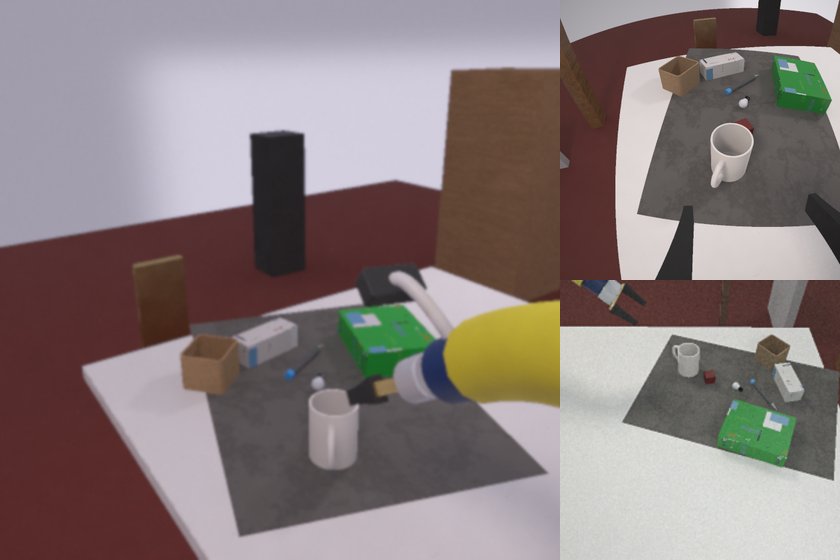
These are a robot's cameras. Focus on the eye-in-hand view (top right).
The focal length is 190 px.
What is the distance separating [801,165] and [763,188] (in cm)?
10.4

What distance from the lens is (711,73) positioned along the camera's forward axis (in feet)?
1.785

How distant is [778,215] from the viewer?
0.312 m

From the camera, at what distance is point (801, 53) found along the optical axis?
670mm

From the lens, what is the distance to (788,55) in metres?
0.652

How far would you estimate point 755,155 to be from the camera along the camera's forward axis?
0.394 metres

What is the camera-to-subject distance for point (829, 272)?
0.752 feet

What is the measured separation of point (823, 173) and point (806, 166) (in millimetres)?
44

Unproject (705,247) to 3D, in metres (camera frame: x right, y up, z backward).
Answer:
(0.009, -0.183, -0.289)

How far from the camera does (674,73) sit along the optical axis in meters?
0.565

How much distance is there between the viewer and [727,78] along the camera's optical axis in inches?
22.24

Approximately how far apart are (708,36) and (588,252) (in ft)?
6.514

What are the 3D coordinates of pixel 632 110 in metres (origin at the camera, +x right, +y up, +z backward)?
(-0.188, 0.084, -0.504)

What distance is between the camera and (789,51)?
2.227 ft

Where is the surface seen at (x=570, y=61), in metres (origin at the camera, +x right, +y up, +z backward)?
(-1.007, 0.603, -1.156)

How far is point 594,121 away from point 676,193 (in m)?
1.646
